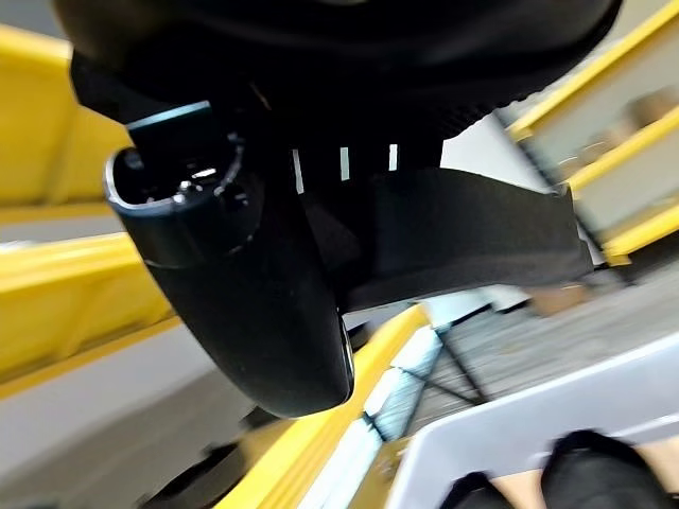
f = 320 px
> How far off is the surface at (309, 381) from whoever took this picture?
8.1cm from the camera.
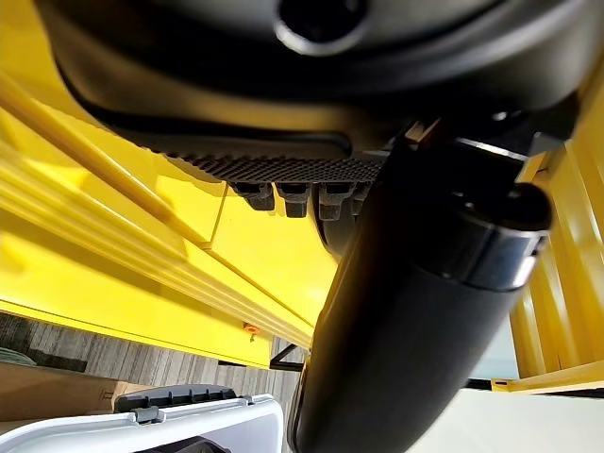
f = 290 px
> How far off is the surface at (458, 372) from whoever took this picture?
7.0cm from the camera.
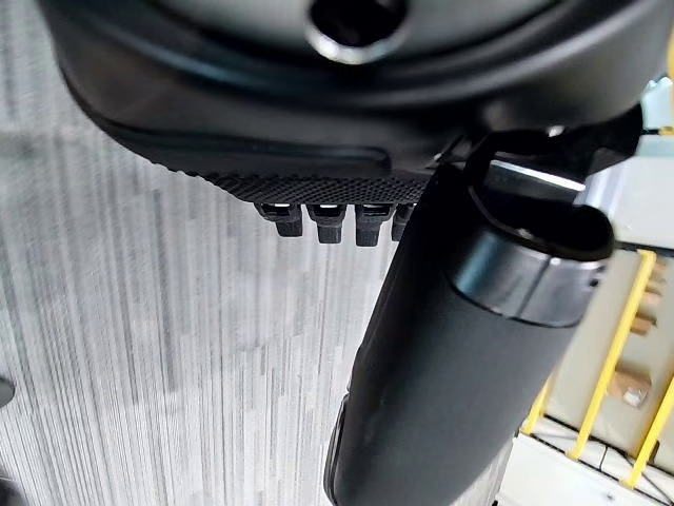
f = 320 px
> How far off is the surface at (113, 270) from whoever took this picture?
55.5cm from the camera.
